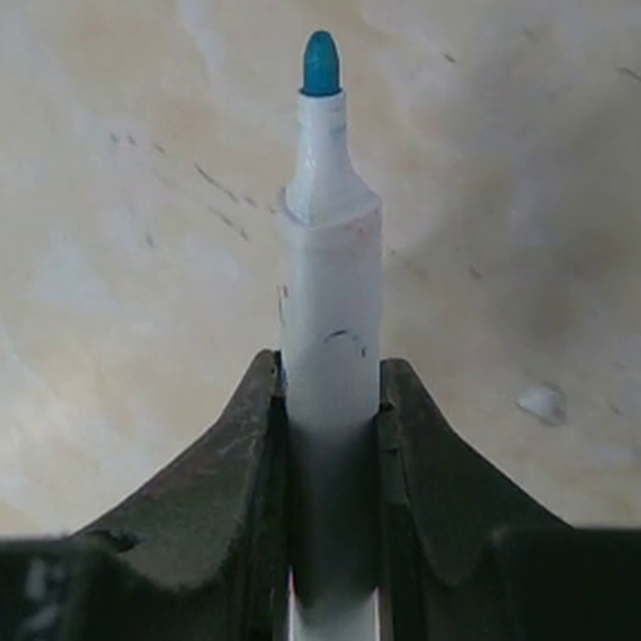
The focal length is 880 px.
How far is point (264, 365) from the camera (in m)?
0.14
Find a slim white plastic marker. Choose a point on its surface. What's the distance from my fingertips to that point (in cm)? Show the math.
Where the fingertips would meet: at (346, 372), depth ≈ 14.9 cm
Slim white plastic marker: at (331, 295), depth ≈ 10.6 cm
Ahead = object depth − fingertip depth = 10.6 − 14.9 = -4.3 cm
Right of the fingertips ≈ -0.1 cm
Down from the fingertips ≈ -1.5 cm
Total distance = √(ahead² + right² + down²) = √((-4.3)² + (-0.1)² + (-1.5)²) = 4.6 cm
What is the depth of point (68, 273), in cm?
18.7
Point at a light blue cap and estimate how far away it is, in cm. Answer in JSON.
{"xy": [320, 54], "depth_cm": 10.2}
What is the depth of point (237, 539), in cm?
7.4
